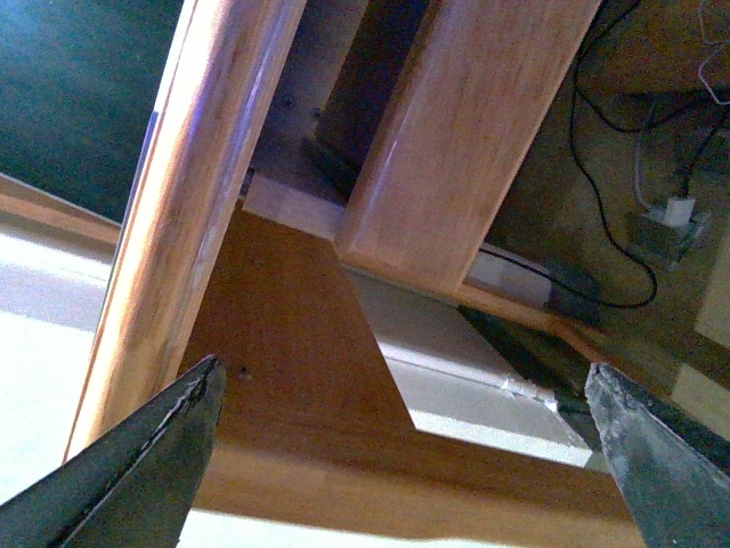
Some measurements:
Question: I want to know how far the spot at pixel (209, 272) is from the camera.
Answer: approximately 5.4in

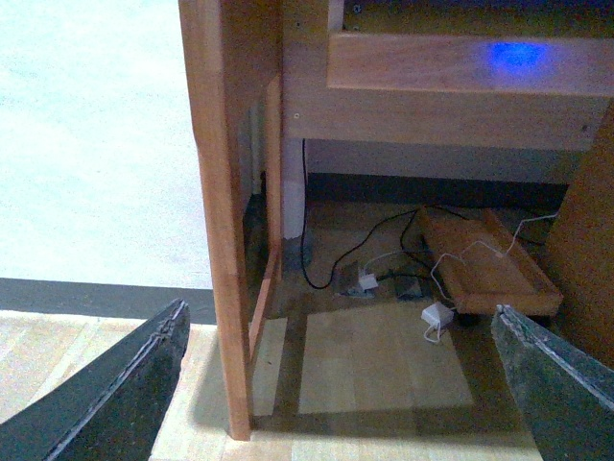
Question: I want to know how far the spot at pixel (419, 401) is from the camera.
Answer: approximately 29.4in

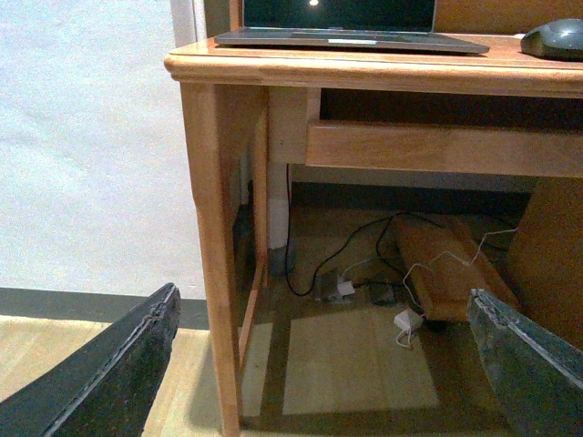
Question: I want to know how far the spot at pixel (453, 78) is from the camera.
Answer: approximately 12.8in

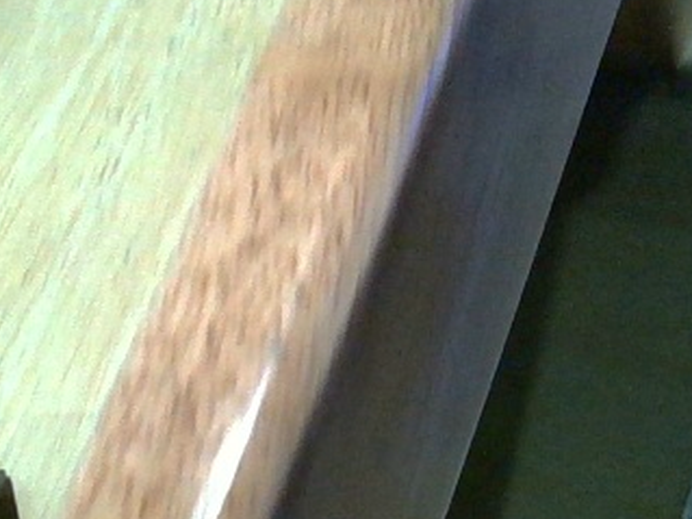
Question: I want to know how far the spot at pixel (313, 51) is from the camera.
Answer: approximately 3.4in

